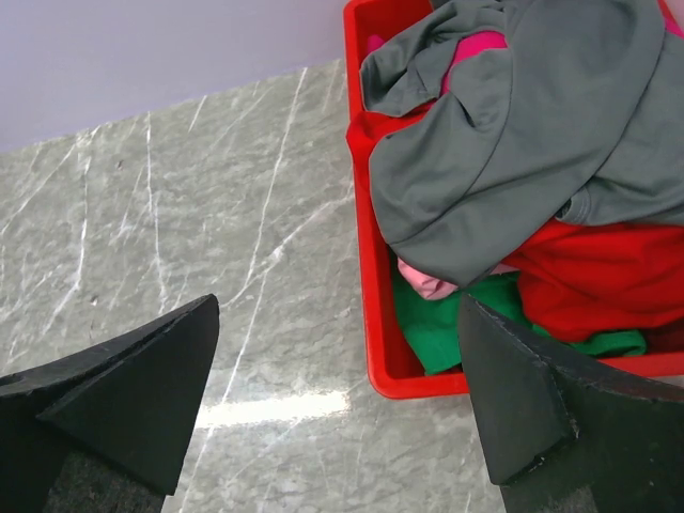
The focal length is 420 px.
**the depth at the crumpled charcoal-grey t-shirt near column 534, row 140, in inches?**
About 11.2 inches.

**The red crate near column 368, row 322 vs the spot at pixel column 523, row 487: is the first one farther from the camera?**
Yes.

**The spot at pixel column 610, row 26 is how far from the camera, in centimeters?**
About 30.3 centimeters.

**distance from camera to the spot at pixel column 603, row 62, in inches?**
About 11.2 inches.

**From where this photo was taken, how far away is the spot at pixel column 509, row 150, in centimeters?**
About 28.7 centimeters.

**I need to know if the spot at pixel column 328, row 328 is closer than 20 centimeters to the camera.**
No.

